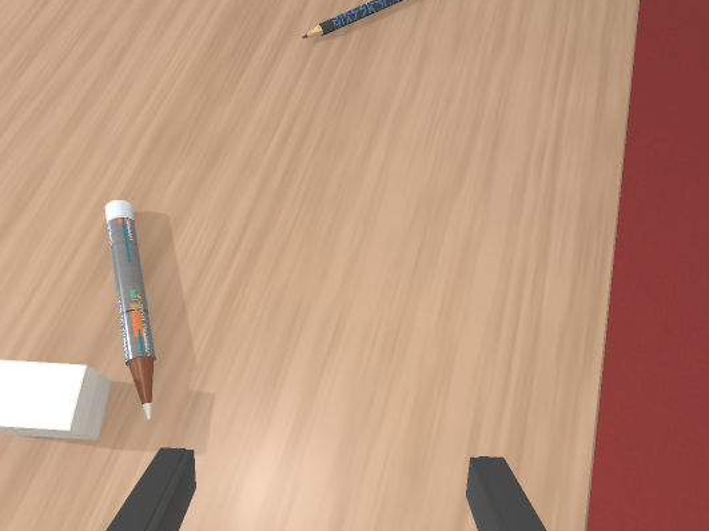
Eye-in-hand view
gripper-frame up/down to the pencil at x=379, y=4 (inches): up 6.7
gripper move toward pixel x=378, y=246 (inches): right 1.0, up 0.5 and forward 7.9
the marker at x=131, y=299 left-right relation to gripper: left
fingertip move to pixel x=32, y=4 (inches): left 9.0, up 6.7 and forward 12.9
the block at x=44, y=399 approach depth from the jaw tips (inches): 4.3
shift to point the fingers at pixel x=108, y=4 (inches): left 6.8 and up 6.7
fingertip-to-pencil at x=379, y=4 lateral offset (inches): right 1.2
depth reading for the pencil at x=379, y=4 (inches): 15.3
